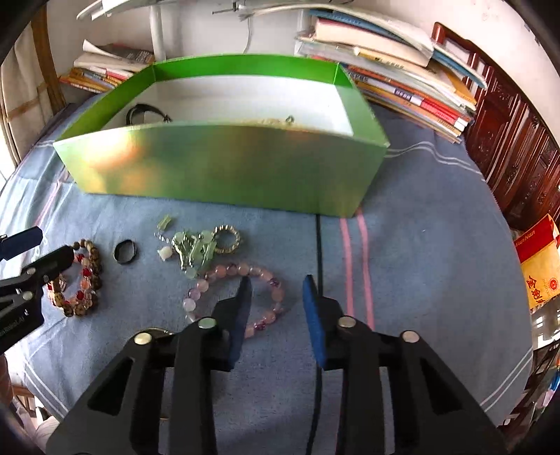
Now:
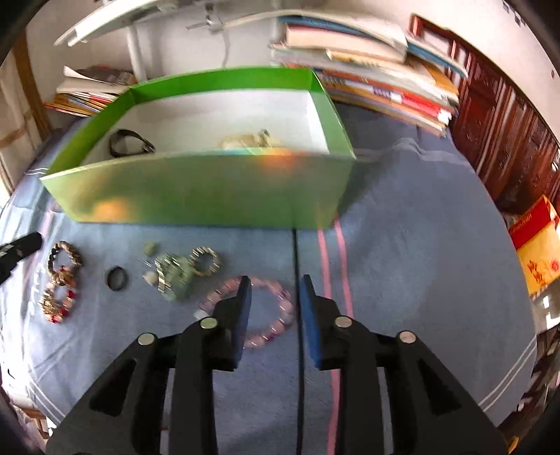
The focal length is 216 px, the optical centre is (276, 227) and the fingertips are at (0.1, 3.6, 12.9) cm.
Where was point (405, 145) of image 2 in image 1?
[423, 147]
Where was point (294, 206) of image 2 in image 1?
[318, 191]
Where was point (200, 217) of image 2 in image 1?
[220, 194]
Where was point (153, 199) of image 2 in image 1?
[171, 171]
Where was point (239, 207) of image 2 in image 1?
[262, 186]
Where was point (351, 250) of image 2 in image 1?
[373, 241]
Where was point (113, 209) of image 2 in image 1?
[128, 179]
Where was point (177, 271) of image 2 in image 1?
[199, 246]
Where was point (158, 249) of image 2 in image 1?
[174, 224]
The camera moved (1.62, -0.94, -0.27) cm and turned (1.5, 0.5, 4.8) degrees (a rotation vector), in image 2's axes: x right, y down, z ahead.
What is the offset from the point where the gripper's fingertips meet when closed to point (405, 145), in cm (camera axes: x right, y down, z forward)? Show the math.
Match in image 1: (423, 147)
Lens distortion: too large to triangulate
Depth: about 23.3 cm
Right of the camera: about 16.9 cm
Down from the camera: about -10.8 cm
From the fingertips = (right, down, depth) - fingertips = (16.9, -10.8, 23.3) - (0.1, 3.6, 12.9) = (16.8, -14.4, 10.4) cm
Would closing now pinch that exact spot? no
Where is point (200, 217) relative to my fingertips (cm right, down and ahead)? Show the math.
Match in image 1: (220, 194)
Lens distortion: too large to triangulate
Depth: about 15.7 cm
Right of the camera: about -5.8 cm
Down from the camera: about -0.8 cm
From the fingertips = (right, down, depth) - fingertips = (-5.8, -0.8, 15.7) - (0.1, 3.6, 12.9) = (-5.9, -4.4, 2.8) cm
Would closing now pinch that exact spot? no
